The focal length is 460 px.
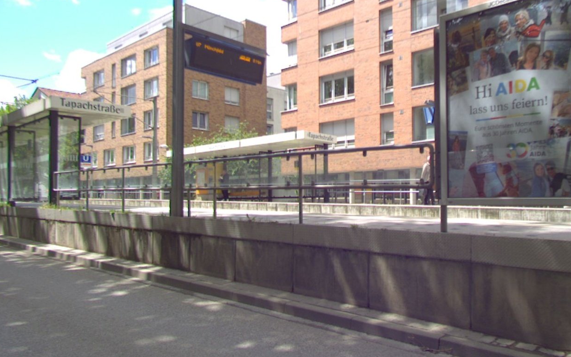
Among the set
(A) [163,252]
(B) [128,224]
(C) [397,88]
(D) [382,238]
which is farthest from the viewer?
(C) [397,88]

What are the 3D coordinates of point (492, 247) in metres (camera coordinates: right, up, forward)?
(1.83, -0.60, 3.92)

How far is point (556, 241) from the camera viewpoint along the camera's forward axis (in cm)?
368

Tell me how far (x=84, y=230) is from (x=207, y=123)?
34.1m

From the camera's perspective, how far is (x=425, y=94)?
2253cm

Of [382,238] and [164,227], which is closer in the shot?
[382,238]

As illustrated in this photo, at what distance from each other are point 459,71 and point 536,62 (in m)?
0.72

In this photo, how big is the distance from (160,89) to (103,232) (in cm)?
3383

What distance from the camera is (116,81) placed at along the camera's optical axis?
49.2 m

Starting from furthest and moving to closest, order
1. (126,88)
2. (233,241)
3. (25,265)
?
(126,88) > (25,265) > (233,241)

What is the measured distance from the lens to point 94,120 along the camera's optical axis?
13.9m

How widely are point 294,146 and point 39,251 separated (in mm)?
10874

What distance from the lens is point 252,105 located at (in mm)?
47140

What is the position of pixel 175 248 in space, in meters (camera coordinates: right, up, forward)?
(-1.78, -1.12, 7.91)

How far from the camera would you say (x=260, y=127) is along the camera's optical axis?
157ft

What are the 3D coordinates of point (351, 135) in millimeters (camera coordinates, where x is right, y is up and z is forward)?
(3847, 2360, 26290)

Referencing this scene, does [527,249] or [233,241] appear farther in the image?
[233,241]

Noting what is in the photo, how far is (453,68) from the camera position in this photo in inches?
174

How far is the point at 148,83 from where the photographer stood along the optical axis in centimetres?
4421

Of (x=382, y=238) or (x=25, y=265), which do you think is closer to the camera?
(x=382, y=238)

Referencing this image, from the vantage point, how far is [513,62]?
3.96m

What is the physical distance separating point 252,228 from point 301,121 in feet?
75.6

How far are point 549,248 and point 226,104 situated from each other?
1710 inches
